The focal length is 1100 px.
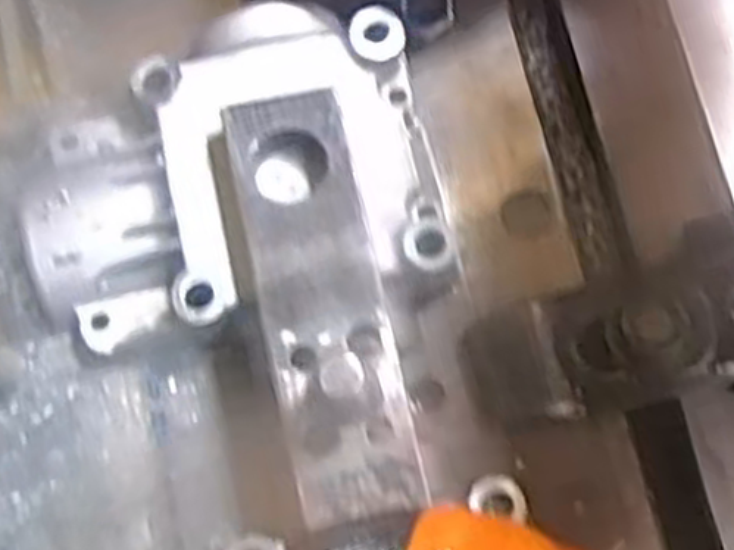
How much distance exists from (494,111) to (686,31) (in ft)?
0.647

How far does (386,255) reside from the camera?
38.2 cm

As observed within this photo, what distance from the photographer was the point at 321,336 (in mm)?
349

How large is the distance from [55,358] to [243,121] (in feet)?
0.391

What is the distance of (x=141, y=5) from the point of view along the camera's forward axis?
18.72 inches

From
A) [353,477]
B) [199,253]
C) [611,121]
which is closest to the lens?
[353,477]

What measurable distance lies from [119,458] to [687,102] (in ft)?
0.877

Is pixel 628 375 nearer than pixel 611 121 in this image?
Yes

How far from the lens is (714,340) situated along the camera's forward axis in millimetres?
404

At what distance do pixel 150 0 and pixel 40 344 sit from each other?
6.31 inches

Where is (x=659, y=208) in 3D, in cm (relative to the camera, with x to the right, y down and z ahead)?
(11.5, -2.6, 43.0)

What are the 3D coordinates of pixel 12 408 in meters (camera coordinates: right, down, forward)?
(-0.130, 0.049, 0.407)

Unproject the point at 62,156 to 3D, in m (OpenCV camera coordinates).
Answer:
(-0.114, -0.045, 0.416)

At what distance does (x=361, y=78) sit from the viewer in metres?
0.399

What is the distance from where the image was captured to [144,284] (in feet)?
1.302

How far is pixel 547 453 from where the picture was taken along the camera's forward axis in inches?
16.54

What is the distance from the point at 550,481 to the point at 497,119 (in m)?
0.149

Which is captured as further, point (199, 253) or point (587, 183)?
point (587, 183)

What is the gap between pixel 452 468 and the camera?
0.394 meters

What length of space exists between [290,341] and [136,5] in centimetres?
20.3

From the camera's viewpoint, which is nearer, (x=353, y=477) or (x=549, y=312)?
(x=353, y=477)

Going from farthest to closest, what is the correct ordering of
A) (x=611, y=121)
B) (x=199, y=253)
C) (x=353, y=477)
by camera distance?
1. (x=611, y=121)
2. (x=199, y=253)
3. (x=353, y=477)

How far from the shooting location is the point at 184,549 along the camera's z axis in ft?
1.285
